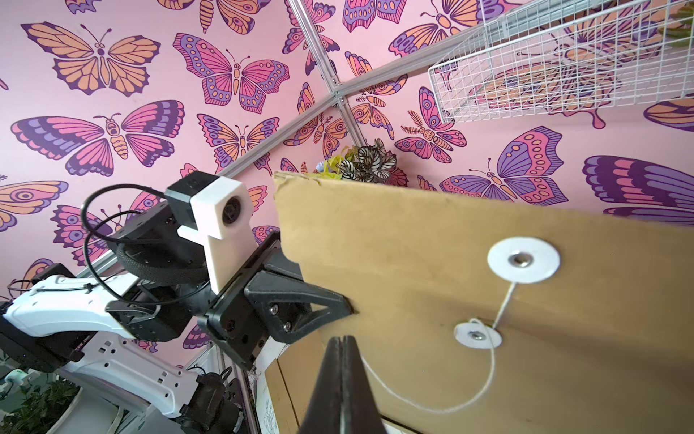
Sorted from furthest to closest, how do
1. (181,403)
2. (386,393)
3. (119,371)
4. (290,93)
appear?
(290,93), (181,403), (119,371), (386,393)

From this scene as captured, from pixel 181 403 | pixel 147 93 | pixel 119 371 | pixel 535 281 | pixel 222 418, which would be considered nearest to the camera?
pixel 535 281

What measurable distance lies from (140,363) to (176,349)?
15.95 inches

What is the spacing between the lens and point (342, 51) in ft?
2.38

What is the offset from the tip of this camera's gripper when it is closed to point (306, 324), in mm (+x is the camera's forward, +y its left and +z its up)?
(97, 28, -32)

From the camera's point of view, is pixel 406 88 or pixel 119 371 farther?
pixel 406 88

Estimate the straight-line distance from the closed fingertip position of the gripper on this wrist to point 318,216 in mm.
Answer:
61

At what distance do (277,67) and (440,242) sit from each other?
0.81m

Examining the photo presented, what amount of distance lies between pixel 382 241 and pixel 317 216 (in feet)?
0.12

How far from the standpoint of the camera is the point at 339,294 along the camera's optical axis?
17.2cm

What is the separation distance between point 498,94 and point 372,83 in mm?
316

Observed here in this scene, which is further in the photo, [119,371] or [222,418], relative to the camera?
[222,418]

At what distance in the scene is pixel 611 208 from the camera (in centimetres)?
44.5

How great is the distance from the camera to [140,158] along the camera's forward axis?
2.053 ft

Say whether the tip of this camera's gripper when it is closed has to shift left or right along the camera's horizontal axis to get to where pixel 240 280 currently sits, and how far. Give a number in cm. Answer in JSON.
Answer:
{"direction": "left", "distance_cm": 8.1}

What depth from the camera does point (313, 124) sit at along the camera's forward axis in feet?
2.74

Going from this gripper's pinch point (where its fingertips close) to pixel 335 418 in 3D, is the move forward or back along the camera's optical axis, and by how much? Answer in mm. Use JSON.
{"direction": "back", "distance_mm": 34}

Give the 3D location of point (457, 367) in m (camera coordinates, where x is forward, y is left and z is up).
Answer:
(0.157, -0.075, -0.093)

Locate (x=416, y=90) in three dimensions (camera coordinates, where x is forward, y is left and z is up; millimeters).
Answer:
(616, -192, 287)

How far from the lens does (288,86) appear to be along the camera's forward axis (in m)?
0.77

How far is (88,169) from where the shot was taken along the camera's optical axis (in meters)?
0.58

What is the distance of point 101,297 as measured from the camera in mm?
278

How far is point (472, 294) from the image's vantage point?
0.379 feet

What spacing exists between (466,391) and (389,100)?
682mm

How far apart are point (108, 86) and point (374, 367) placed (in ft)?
2.59

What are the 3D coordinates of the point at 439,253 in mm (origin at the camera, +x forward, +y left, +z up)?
(111, -45, -17)

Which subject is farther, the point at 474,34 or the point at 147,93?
the point at 147,93
